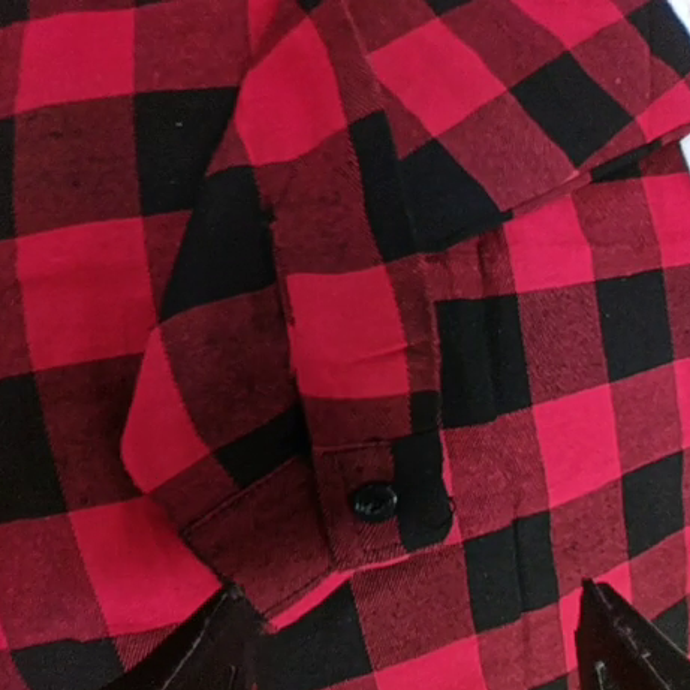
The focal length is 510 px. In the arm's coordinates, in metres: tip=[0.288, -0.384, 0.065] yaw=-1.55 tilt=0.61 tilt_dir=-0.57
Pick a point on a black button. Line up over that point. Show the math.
Black button: at (374, 500)
Going straight down, the gripper lands at: (362, 549)
Gap right in the picture ≈ 0.002 m
Gap up in the picture ≈ 0.015 m
Picture right, in the arm's axes = (cos(yaw), sin(yaw)) = (cos(-1.55), sin(-1.55)) = (0.021, -1.000)
Picture up, in the arm's axes = (-sin(yaw), cos(yaw)) = (1.000, 0.021)
Move = gap right * picture right + gap up * picture up = 0.002 * (0.021, -1.000) + 0.015 * (1.000, 0.021) = (0.015, -0.002) m
Target = tip + move = (0.288, -0.384) + (0.015, -0.002) = (0.303, -0.386) m
Length of the move = sqrt(0.015^2 + (-0.002)^2) = 0.015 m
Already lined up (within 0.02 m)? 0.015 < 0.02, so yes
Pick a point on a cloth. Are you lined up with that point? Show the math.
Cloth: at (307, 325)
Going straight down, the gripper lands at: (362, 549)
Gap right in the picture ≈ -0.015 m
Gap up in the picture ≈ 0.059 m
Picture right, in the arm's axes = (cos(yaw), sin(yaw)) = (cos(-1.55), sin(-1.55)) = (0.021, -1.000)
Picture up, in the arm's axes = (-sin(yaw), cos(yaw)) = (1.000, 0.021)
Move = gap right * picture right + gap up * picture up = -0.015 * (0.021, -1.000) + 0.059 * (1.000, 0.021) = (0.059, 0.016) m
Target = tip + move = (0.288, -0.384) + (0.059, 0.016) = (0.347, -0.368) m
Length of the move = sqrt(0.059^2 + 0.016^2) = 0.061 m
Lined up (within 0.02 m)? 0.061 >= 0.02, so no
